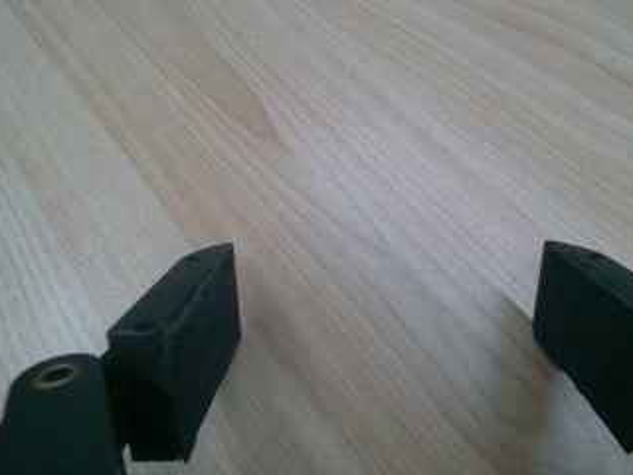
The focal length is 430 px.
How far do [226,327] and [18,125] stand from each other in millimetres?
113

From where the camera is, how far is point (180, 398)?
65mm

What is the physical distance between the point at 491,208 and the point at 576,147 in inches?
1.48

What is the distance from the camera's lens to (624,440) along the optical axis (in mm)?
62

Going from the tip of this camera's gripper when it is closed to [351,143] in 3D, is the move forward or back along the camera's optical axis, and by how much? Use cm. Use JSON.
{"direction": "forward", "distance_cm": 2.1}

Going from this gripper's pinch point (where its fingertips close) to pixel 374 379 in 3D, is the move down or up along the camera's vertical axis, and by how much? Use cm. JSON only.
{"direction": "down", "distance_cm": 2.6}

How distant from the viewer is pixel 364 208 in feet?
0.39

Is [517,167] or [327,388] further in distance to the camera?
[517,167]

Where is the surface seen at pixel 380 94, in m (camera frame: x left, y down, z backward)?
(-0.022, -0.048, -0.143)

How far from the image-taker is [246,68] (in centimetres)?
15.3

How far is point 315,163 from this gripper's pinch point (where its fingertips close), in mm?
38

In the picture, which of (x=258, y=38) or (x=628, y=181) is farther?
(x=258, y=38)

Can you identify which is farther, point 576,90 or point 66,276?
point 576,90

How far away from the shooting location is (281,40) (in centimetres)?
16.0

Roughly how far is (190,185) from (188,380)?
2.89 inches

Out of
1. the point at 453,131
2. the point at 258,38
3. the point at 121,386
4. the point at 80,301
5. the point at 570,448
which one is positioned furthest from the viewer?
the point at 258,38

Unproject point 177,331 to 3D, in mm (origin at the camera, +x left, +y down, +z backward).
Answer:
(20, 14, -64)

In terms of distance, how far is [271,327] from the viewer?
0.10 meters

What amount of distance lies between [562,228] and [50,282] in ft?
0.45

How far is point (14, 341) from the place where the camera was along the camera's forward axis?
4.26 inches

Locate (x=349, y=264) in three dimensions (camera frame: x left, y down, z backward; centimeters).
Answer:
(-0.9, 0.7, -11.2)

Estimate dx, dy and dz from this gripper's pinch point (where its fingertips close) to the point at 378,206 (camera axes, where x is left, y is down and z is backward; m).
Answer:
(0.000, -0.015, -0.009)

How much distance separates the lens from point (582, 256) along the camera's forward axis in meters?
0.08

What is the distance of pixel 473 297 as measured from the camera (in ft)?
0.34

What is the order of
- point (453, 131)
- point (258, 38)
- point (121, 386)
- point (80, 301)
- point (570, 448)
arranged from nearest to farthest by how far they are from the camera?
point (121, 386)
point (570, 448)
point (80, 301)
point (453, 131)
point (258, 38)

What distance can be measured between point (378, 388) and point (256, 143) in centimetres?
8.1

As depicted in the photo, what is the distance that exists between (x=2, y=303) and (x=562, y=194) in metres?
0.15
